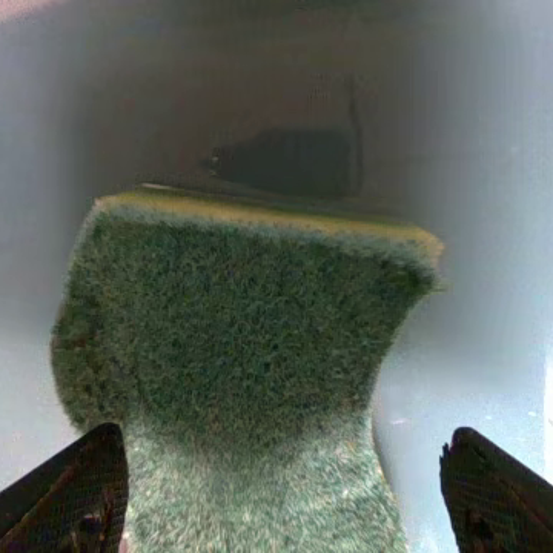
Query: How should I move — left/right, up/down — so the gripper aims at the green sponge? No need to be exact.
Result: I'd say 1 cm left and 2 cm up.
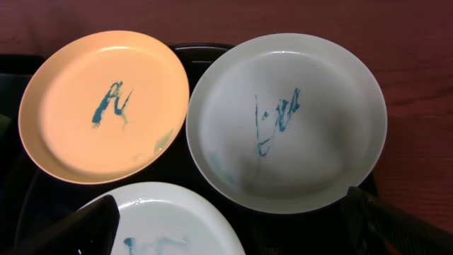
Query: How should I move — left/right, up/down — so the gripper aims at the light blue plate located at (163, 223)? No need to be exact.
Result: I'd say 5 cm left and 9 cm down.
